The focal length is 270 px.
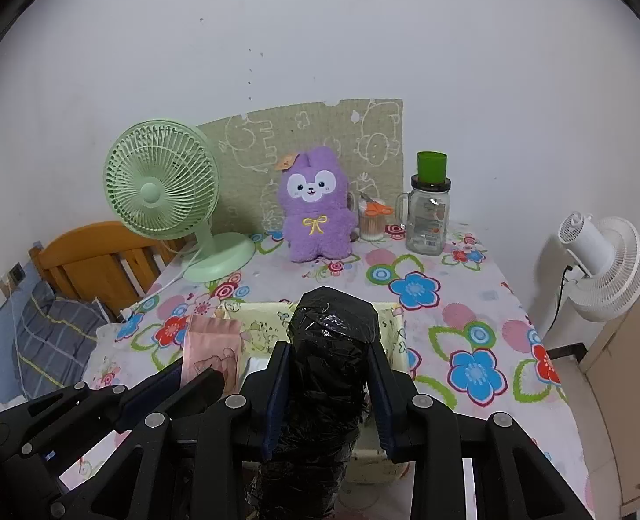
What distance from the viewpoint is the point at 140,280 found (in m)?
0.726

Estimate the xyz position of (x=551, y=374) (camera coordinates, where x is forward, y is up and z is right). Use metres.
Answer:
(0.232, -0.141, 0.302)

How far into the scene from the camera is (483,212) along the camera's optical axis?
56.0 centimetres

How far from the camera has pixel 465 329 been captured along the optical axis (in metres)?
0.327

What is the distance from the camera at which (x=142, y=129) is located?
30.8 cm

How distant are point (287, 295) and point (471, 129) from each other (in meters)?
0.507

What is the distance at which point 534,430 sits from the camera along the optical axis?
181 mm

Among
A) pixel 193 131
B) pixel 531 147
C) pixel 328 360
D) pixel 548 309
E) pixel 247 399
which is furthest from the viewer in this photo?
pixel 548 309

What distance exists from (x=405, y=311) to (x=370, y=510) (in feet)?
0.890

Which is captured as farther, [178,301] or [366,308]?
[178,301]

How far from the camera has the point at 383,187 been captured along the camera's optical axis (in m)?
0.562

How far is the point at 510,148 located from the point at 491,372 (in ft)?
1.630

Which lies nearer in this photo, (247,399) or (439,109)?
(247,399)

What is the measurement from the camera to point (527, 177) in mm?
494

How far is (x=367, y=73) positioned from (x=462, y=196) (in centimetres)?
34.1

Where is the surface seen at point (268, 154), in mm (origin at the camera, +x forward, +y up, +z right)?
(542, 226, -111)

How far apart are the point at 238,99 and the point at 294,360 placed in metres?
0.552

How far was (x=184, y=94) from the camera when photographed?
0.463m

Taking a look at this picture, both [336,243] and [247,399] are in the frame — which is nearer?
[247,399]

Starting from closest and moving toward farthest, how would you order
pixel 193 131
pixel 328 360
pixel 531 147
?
pixel 328 360, pixel 193 131, pixel 531 147

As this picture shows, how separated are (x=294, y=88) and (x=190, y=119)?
0.239m

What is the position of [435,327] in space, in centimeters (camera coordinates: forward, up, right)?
(33.8, -9.0, 15.8)

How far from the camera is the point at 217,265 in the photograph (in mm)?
507
